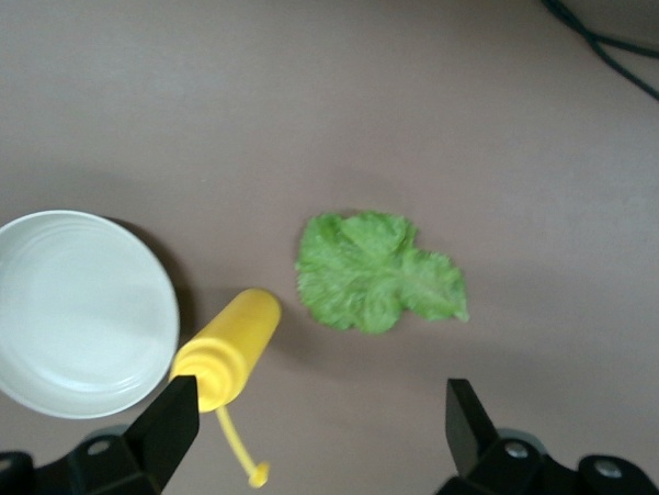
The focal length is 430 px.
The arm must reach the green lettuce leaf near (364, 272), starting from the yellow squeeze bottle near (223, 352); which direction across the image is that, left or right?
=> right
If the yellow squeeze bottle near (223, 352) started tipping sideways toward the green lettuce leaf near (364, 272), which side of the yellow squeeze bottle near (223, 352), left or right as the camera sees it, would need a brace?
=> right
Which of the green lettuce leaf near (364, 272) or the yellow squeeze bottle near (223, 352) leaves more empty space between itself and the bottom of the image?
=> the green lettuce leaf
